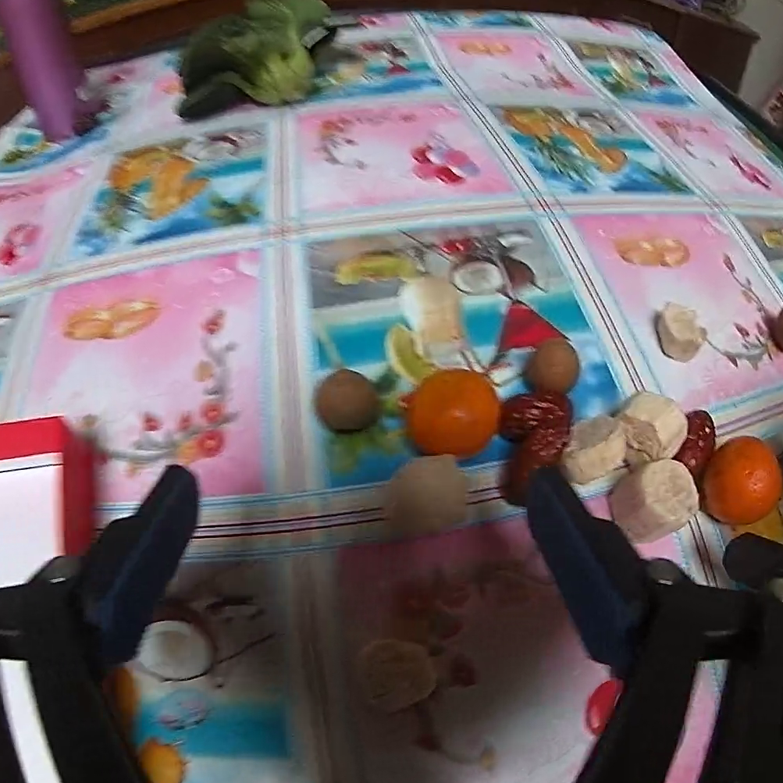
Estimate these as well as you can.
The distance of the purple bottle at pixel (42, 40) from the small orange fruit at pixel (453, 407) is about 43.2 centimeters.
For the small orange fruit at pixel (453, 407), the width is 3.1 centimeters.
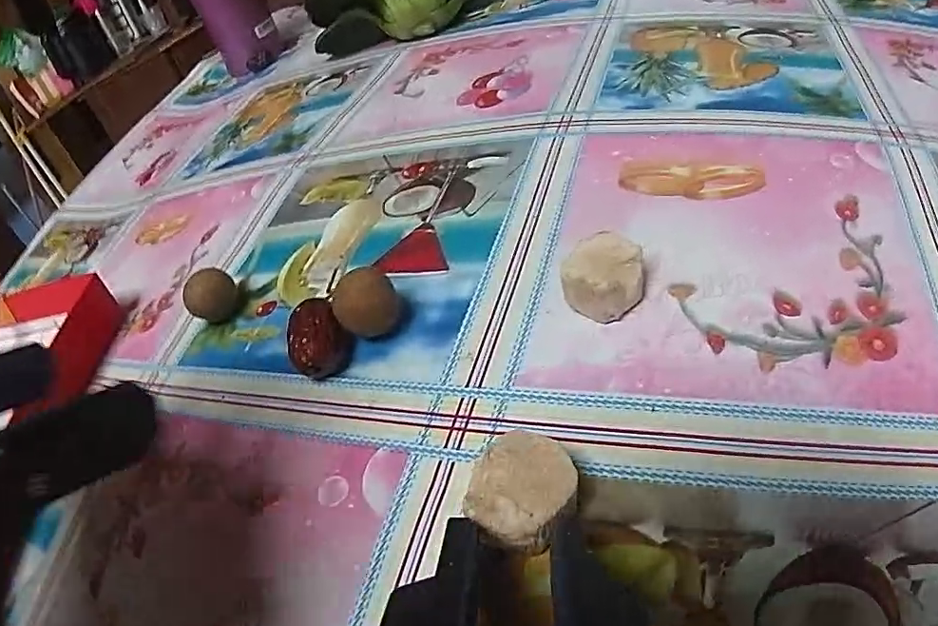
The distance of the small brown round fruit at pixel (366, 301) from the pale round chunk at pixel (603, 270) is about 7.1 centimeters.
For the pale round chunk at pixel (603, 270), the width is 2.4 centimeters.
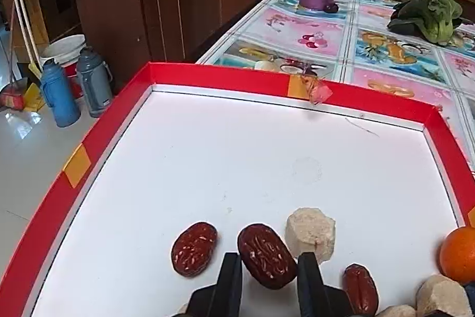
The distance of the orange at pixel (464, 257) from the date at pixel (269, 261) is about 11.3 centimeters.
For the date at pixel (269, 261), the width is 1.7 centimeters.
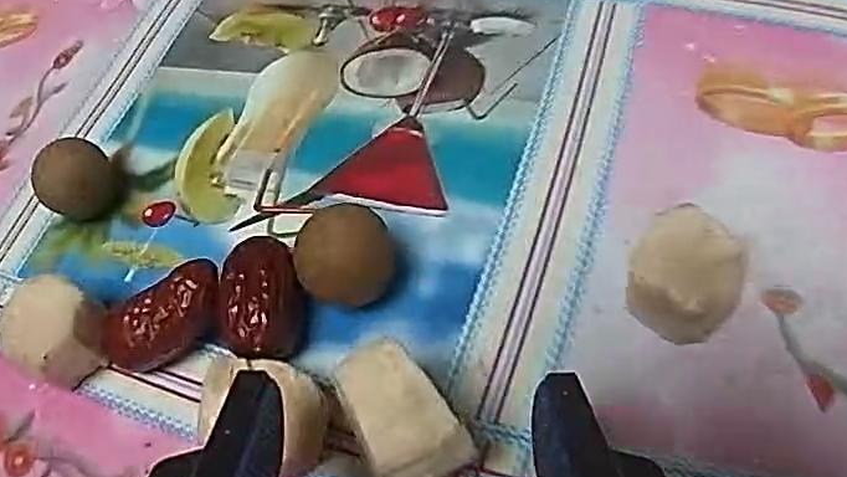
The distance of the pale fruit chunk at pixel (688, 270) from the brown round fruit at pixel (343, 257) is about 6.9 centimeters.
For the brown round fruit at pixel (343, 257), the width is 2.1 centimeters.
